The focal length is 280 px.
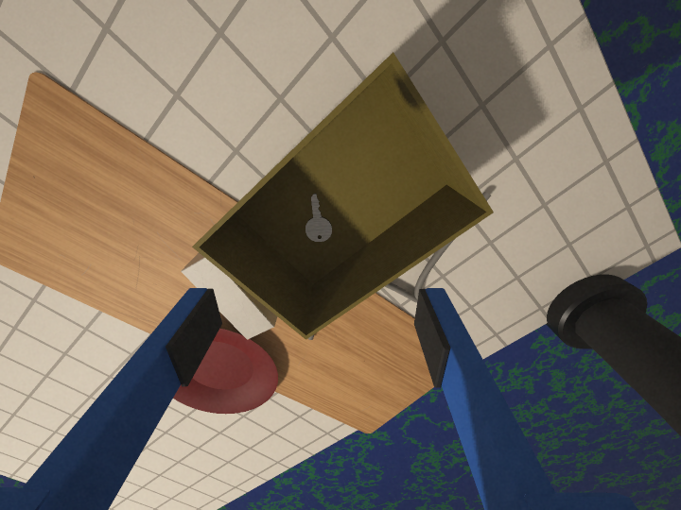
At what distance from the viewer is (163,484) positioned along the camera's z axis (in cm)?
49.2

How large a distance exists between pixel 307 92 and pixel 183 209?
0.153 metres

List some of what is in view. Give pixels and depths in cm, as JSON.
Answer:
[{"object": "plate", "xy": [231, 377], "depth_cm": 36.1}, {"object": "bin", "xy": [360, 203], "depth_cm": 25.8}, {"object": "key", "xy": [318, 223], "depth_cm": 26.3}, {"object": "block", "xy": [231, 297], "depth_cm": 26.1}]

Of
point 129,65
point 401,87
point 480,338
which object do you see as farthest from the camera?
point 480,338

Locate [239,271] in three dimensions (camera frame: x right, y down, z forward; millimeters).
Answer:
(-76, 13, 213)

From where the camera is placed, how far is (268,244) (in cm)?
27.4

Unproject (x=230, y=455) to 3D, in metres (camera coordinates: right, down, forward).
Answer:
(-0.178, 0.324, 0.454)

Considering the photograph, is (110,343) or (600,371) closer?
(110,343)

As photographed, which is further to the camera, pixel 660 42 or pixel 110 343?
pixel 660 42

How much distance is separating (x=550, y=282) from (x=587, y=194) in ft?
0.322

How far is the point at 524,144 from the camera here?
241 millimetres

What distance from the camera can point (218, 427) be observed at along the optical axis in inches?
16.49

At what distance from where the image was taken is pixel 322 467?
6.054ft

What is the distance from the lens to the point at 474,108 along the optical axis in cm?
22.8

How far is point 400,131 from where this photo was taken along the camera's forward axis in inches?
9.08

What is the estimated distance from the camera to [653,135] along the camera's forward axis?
36.77 inches

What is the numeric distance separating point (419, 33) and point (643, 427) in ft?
8.496

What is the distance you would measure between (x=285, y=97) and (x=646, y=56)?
4.002 feet
